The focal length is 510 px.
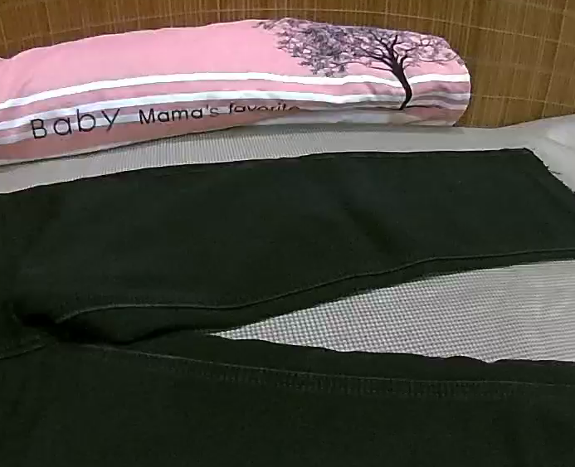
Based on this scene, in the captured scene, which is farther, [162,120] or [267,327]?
[162,120]

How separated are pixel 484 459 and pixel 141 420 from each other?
18.2 centimetres

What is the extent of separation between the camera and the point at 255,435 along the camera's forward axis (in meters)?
0.242

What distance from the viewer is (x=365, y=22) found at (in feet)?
2.177

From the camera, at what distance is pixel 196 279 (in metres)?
0.336

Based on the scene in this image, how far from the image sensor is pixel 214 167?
0.472 metres

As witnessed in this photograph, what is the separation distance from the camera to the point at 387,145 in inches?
21.64

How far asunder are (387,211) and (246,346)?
19.4 cm

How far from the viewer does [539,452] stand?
238 millimetres

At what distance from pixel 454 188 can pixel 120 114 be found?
333 millimetres

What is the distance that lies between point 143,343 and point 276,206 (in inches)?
6.96

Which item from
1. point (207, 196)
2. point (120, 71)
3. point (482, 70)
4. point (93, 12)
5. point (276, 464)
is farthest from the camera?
point (482, 70)

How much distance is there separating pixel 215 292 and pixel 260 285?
0.101 feet

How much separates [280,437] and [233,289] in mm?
116

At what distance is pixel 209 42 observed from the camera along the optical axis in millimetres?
538

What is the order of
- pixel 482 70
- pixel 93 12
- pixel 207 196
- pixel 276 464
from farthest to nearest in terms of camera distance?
pixel 482 70 > pixel 93 12 > pixel 207 196 > pixel 276 464

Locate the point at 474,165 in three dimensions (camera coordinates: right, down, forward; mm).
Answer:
(196, -78, 516)

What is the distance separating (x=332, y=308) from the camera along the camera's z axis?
0.336 m

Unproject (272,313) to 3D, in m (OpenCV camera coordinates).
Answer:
(-0.009, 0.051, 0.326)

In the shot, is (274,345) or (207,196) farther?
(207,196)

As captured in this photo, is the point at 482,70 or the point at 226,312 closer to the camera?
the point at 226,312

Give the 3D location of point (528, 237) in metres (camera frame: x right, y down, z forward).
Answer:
(0.212, -0.005, 0.420)

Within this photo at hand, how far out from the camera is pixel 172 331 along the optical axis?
29.6cm
